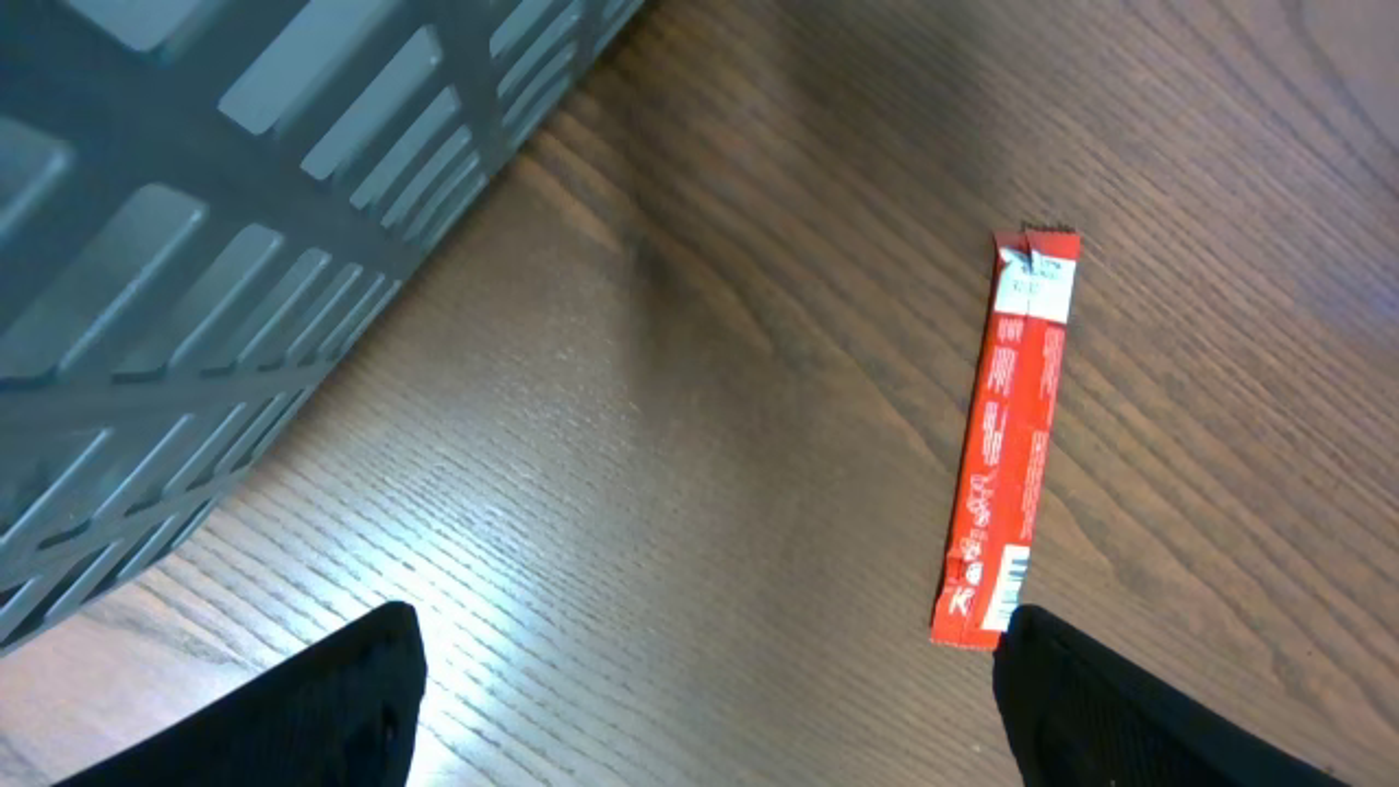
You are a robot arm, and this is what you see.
How wide does the thin red packet measure? Answer in meters. A rough figure will do.

0.03

Longest side of the thin red packet — how long? Answer in meters. A rough figure will do.

0.16

